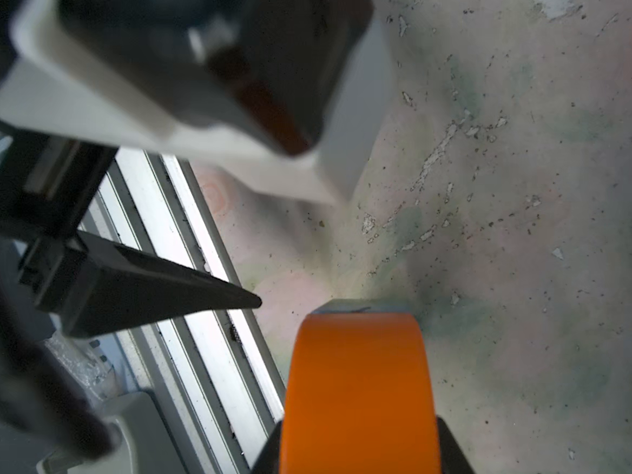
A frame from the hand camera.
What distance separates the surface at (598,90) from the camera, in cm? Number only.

18.5

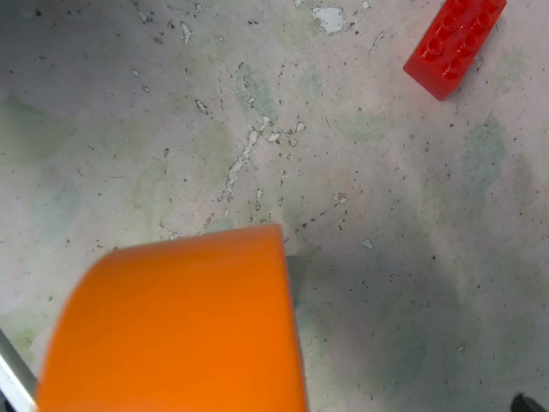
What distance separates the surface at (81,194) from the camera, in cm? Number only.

19.7

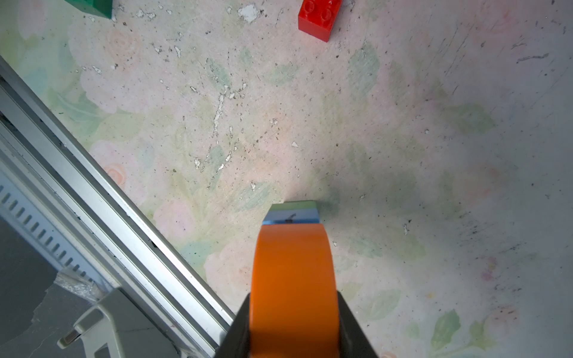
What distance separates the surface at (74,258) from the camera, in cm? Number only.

25.1

